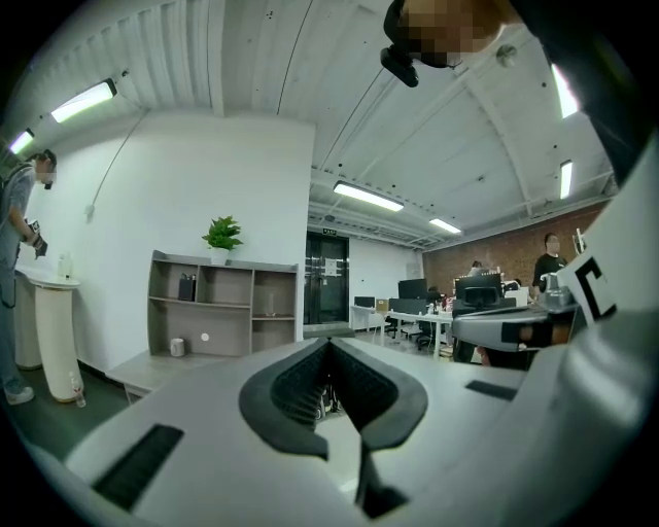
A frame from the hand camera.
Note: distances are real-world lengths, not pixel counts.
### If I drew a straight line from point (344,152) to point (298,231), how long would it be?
145.6 cm

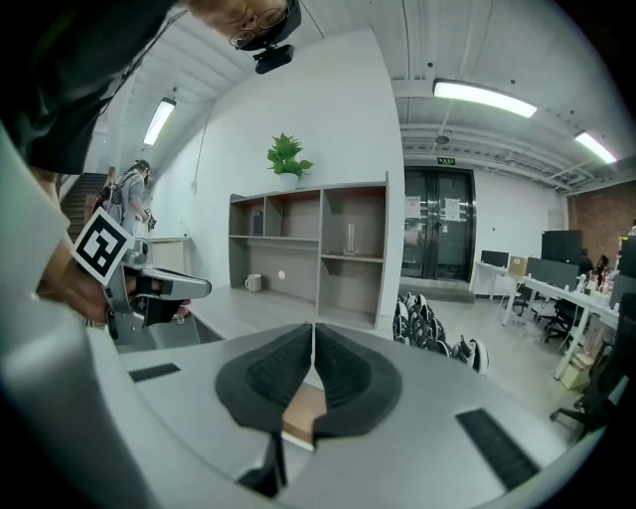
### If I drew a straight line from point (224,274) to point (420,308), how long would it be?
188.2 cm

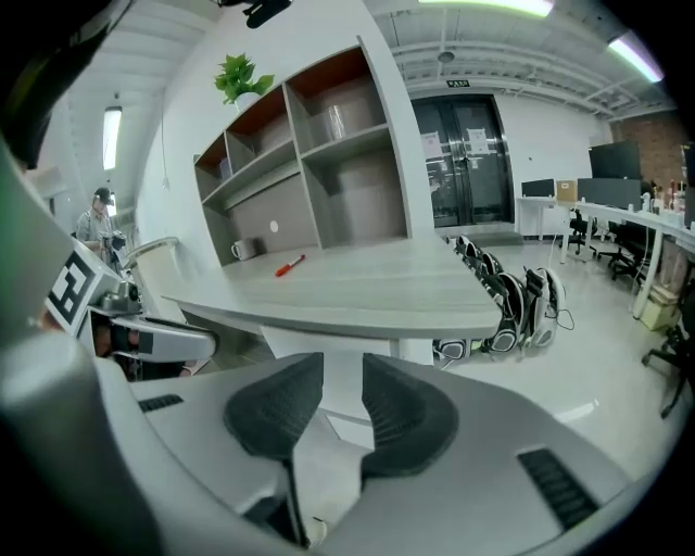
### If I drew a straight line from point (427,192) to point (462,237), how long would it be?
133.2 cm

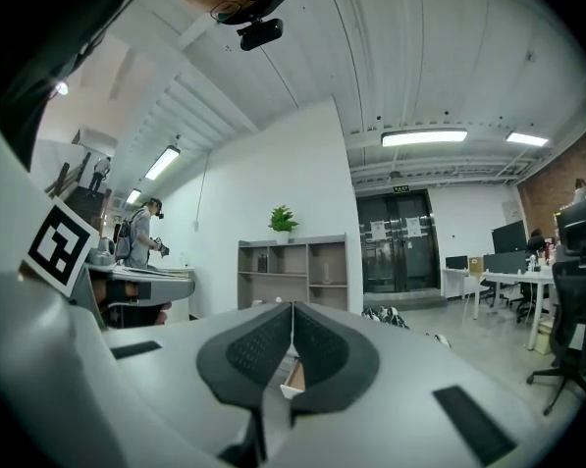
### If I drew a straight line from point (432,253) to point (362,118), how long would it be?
316.6 cm

